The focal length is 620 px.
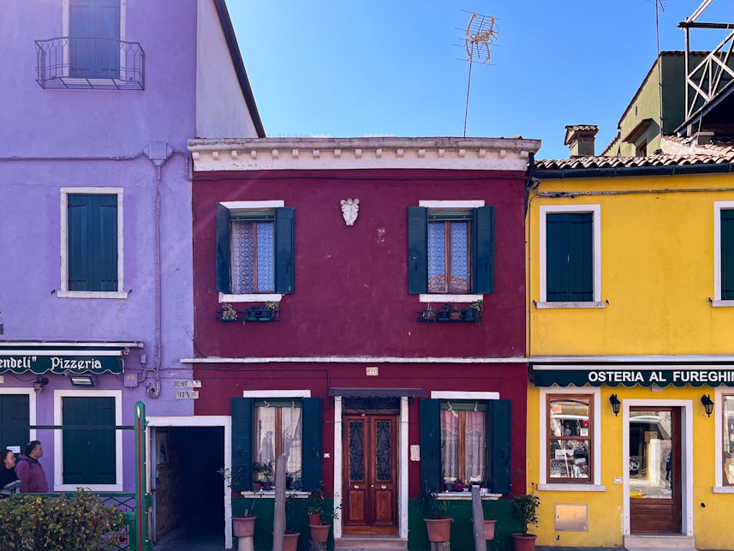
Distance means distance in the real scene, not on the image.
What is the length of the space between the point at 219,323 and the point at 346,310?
2.24m

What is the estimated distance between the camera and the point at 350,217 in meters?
10.9

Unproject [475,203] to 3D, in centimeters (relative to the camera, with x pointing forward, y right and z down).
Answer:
(1091, 192, -127)

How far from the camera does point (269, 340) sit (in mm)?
10828

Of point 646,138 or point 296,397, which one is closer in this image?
point 296,397

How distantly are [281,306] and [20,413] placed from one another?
4.92m

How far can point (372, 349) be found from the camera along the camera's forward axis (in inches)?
427

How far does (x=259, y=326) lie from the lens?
10826 mm

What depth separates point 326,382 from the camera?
10.9 meters

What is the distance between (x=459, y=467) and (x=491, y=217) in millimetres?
4457

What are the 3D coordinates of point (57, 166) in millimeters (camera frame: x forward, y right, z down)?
(10839, -5445, -1915)

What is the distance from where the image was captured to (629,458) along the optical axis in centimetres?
1100

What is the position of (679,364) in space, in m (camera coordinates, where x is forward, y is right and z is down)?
(10.61, 5.36, 1.53)

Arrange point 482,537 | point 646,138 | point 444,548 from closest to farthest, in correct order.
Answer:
1. point 482,537
2. point 444,548
3. point 646,138

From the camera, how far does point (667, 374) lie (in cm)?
1058

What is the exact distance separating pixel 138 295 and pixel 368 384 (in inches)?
171

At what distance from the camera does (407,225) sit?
35.8ft

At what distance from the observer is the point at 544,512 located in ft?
35.8

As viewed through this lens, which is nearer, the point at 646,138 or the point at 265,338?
the point at 265,338

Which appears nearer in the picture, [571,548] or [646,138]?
[571,548]

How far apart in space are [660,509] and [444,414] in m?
4.21

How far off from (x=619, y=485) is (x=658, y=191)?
521 cm

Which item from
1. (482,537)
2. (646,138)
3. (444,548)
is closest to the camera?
(482,537)
